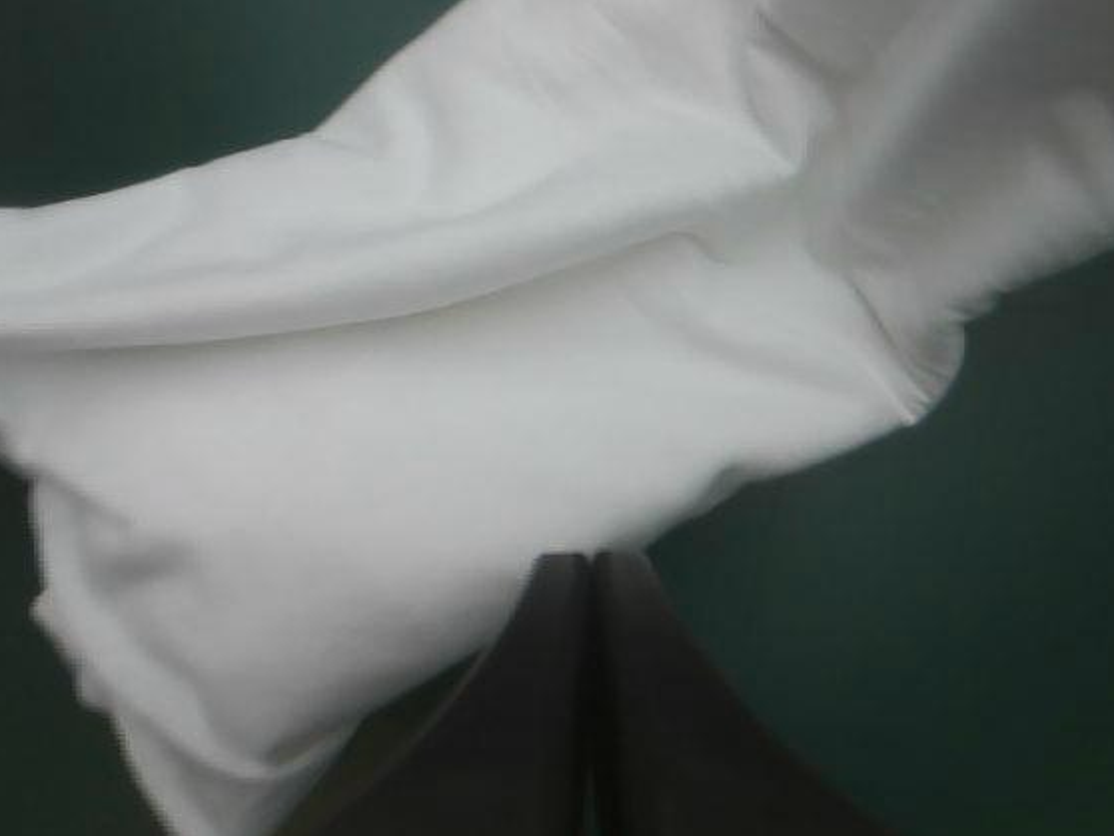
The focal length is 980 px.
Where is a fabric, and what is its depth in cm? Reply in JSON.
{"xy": [440, 268], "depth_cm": 24.5}
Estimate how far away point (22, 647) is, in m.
0.269
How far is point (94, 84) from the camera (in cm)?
26.6
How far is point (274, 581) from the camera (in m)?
0.227
